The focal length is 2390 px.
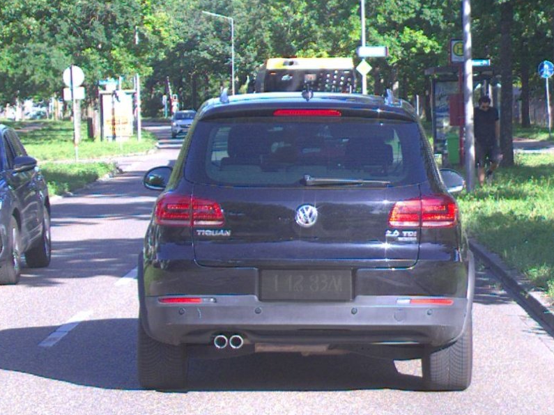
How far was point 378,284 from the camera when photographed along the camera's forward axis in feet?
38.9

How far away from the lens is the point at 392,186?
476 inches

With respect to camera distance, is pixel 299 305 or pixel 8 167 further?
pixel 8 167

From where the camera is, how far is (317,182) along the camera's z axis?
39.5 feet

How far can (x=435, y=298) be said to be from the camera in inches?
478

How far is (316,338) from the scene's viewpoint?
39.8 ft

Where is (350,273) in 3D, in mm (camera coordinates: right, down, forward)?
(372, 332, 12159)

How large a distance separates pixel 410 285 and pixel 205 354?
44.5 inches

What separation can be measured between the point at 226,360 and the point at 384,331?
1041mm

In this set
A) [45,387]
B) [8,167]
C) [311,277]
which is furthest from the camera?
[8,167]

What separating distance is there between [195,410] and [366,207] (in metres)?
1.40

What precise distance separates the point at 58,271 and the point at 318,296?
12849mm

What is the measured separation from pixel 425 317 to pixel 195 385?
1.35 meters

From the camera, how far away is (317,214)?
1205 centimetres

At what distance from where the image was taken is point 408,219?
40.0ft

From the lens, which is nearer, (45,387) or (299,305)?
(299,305)

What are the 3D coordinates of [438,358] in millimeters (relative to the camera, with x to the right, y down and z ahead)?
(867, 810, 12815)

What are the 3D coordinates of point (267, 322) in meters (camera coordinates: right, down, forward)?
(-0.05, 0.57, 12.06)

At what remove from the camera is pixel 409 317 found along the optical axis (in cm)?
1211

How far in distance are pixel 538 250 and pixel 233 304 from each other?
12161mm

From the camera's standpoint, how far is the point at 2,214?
887 inches

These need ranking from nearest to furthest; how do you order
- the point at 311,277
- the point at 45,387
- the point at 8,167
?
1. the point at 311,277
2. the point at 45,387
3. the point at 8,167
